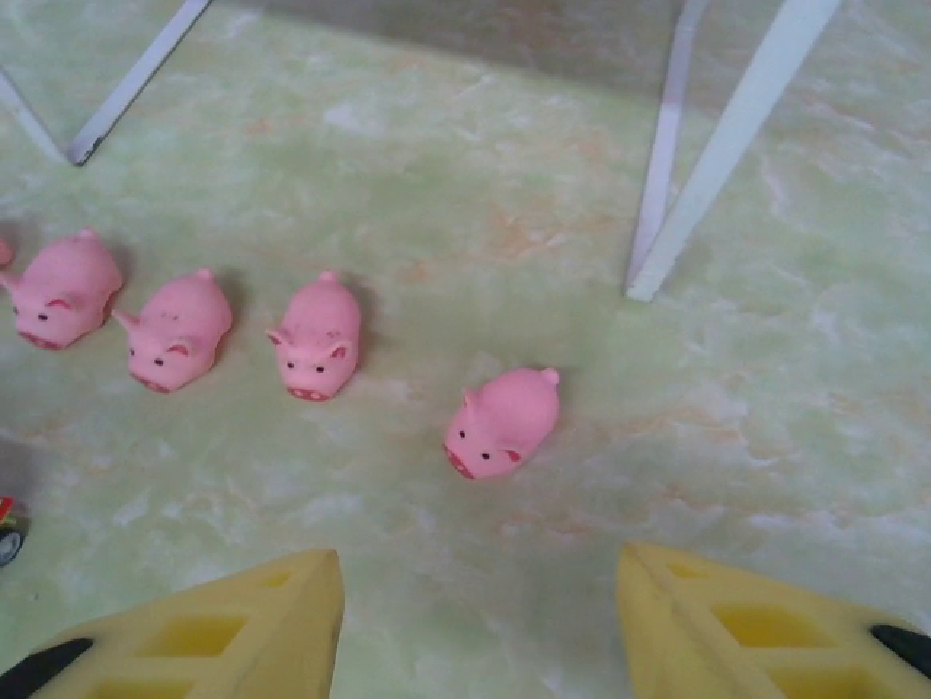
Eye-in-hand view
> Which way should the gripper move sideways to get away from the pink-top toy located at [502, 421], left or right?
A) left
B) right
A) left
> For the gripper to distance itself from the white shelf leg located at [783, 47], does it need to move left or right?
A) right
B) left
B) left
> From the camera's view, to reach the pink-topped blocky toy located at [176, 334], which way must the white shelf leg located at [783, 47] travel horizontally?
A) right
B) left
B) left
> Does the pink-topped blocky toy located at [176, 334] need to move down or up in the image so that it reaches the white shelf leg located at [783, 47]?
A) up
B) down
A) up
> The white shelf leg located at [783, 47] is staying where it is; to get the pink-topped blocky toy located at [176, 334] there, must it go farther from the camera or closer to it?
A) closer
B) farther
A) closer
> Tell me if the pink-top toy located at [502, 421] is up or down from the white shelf leg located at [783, 47] in this photo.
A) up
B) down
B) down
